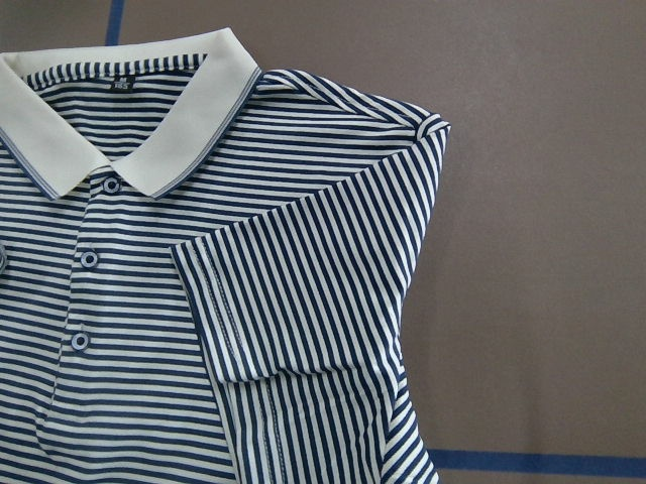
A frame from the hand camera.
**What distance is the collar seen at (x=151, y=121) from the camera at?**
about 0.313 metres

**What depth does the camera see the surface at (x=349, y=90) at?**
about 0.301 metres

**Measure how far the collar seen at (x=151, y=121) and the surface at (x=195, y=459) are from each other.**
about 0.213 metres

